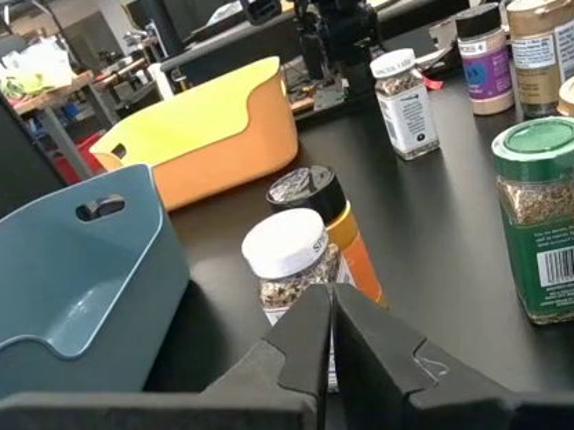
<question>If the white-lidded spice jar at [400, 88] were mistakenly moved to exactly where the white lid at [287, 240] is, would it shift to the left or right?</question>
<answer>Left</answer>
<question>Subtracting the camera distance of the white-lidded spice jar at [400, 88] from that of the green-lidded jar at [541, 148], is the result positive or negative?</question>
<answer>Negative</answer>
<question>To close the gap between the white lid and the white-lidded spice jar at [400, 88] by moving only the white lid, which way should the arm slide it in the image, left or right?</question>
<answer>Right</answer>
